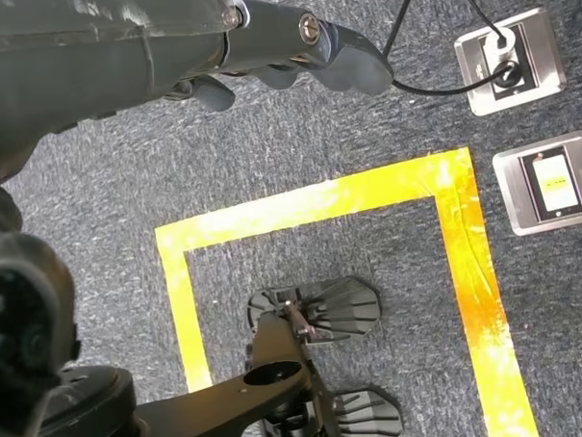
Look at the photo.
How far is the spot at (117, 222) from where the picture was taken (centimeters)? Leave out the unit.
85.4
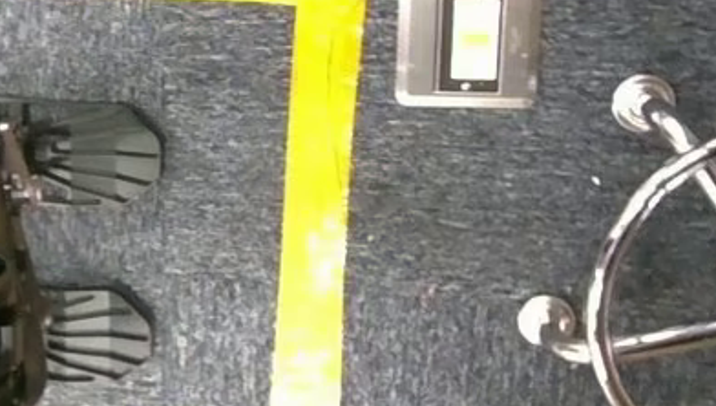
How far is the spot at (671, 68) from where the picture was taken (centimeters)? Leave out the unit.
72.2
